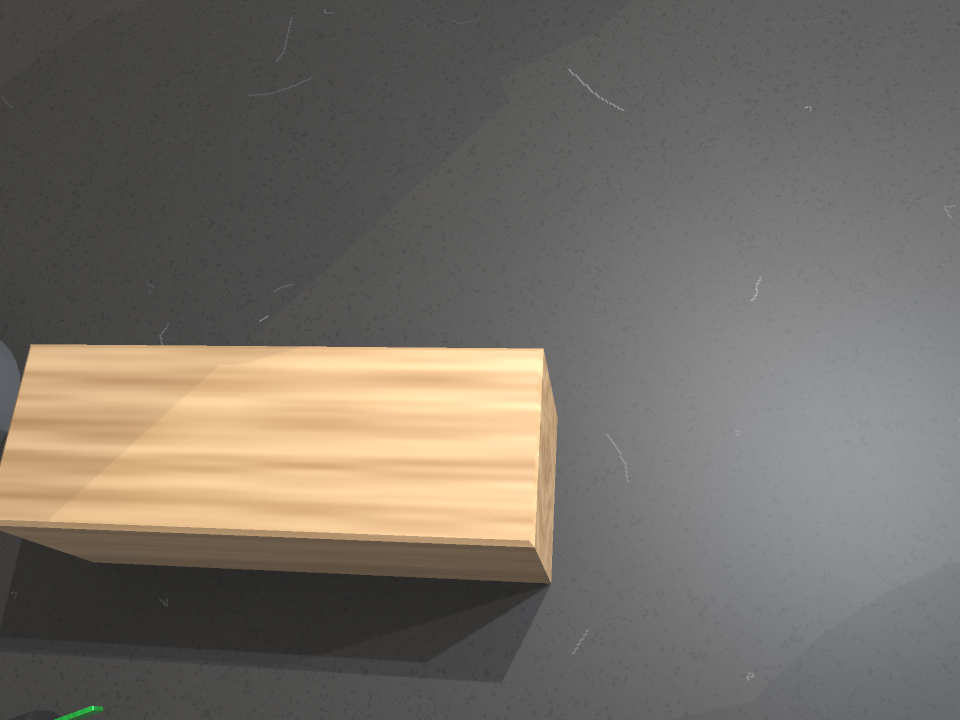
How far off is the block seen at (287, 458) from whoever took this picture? 10.3 inches
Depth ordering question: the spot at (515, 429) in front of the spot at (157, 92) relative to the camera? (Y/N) Y
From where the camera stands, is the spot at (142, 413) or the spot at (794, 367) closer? The spot at (142, 413)
